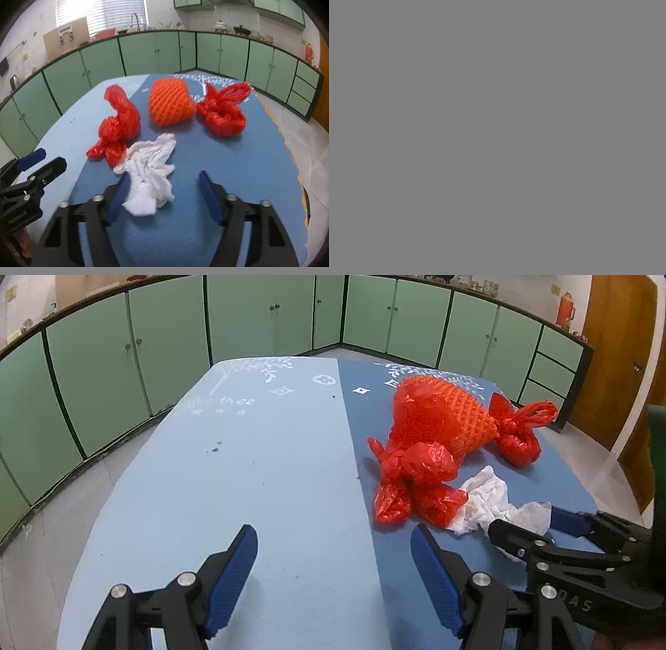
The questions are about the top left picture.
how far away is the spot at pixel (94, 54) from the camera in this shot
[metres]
0.924 m
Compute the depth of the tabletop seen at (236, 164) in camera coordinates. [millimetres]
135 mm
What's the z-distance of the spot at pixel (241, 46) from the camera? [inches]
45.3 in
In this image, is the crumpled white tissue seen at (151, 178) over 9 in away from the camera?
nope
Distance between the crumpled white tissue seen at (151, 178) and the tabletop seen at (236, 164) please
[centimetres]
10.3 cm
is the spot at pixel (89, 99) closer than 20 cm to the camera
nope
